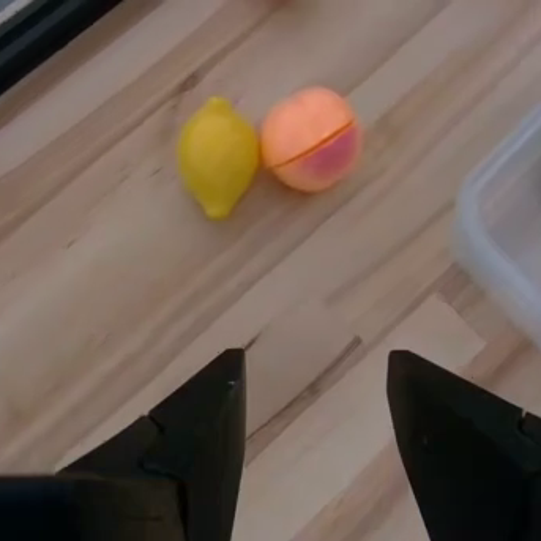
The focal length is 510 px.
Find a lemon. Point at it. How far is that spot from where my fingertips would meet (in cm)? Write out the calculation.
Where the fingertips would meet: at (320, 377), depth ≈ 11.0 cm
Lemon: at (216, 155), depth ≈ 25.5 cm
Ahead = object depth - fingertip depth = 25.5 - 11.0 = 14.5 cm
Right of the fingertips ≈ -3.8 cm
Down from the fingertips ≈ -8.6 cm
Straight-line distance = √(ahead² + right² + down²) = √(14.5² + (-3.8)² + (-8.6)²) = 17.3 cm
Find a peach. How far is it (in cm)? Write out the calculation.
Position in the image: (313, 138)
Edge pixels: (267, 167), (355, 114)
Span in pixels = √((355 - 267)² + (167 - 114)²) = 103 px
Actual span ≈ 5.2 cm
Depth = focal length · actual span / span in pixels = 510 · 5.2 / 103 = 25.7 cm
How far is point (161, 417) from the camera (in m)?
0.074
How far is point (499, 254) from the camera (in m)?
0.228
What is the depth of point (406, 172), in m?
0.299
